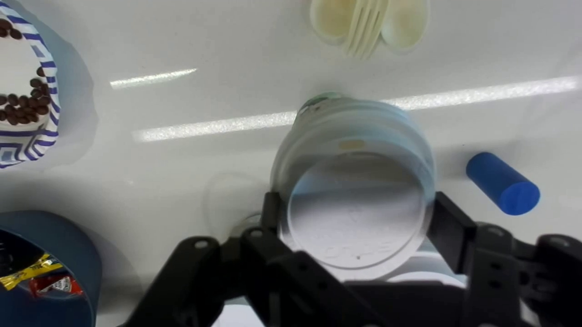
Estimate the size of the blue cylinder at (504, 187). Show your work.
Physical span ~ 6.5 cm
Endpoints: (469, 160), (532, 208)
Span in pixels = sqrt((532 - 469)**2 + (208 - 160)**2) = 79 px
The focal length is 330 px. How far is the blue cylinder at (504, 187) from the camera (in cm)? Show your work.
Depth = focal length * physical span / span in pixels = 330 * 6.5 / 79 = 27.2 cm
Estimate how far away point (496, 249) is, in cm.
10.9
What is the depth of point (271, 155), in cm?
31.0
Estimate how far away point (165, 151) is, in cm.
31.3
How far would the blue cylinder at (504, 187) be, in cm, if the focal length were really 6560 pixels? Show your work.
Depth = focal length * physical span / span in pixels = 6560 * 6.5 / 79 = 539.7 cm
